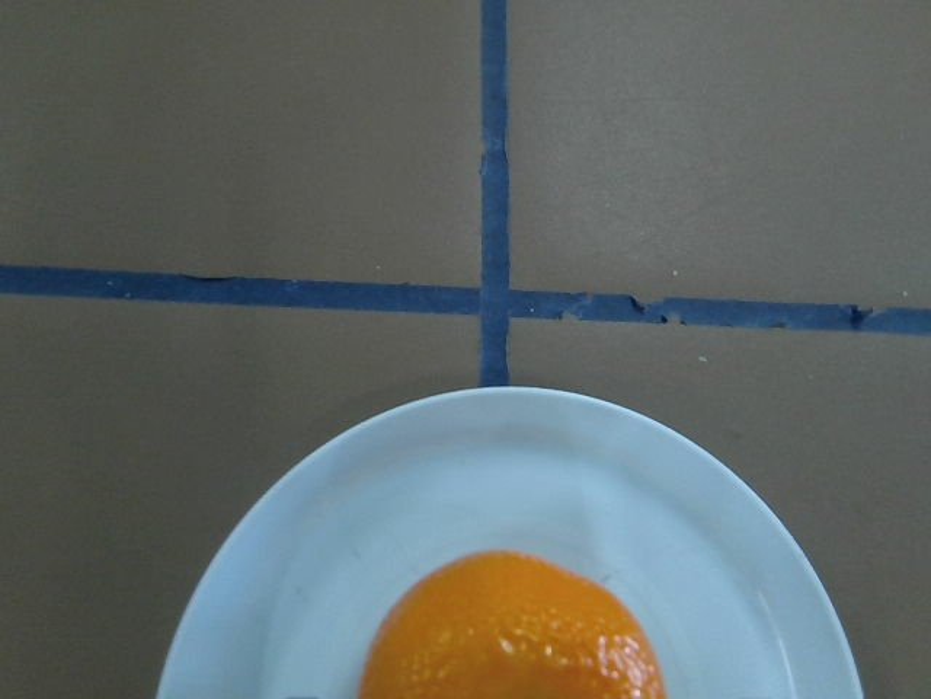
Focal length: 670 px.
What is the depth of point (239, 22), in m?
0.251
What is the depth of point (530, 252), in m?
0.233
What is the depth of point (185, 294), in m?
0.222
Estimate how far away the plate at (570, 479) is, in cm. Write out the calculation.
Actual size ≈ 16.2 cm
Opposite edges: (226, 543), (794, 543)
Size in the image = 794 − 226 = 568 px
Distance from the camera = focal length × actual size ÷ size in the image = 670 × 16.2 ÷ 568 = 19.1 cm
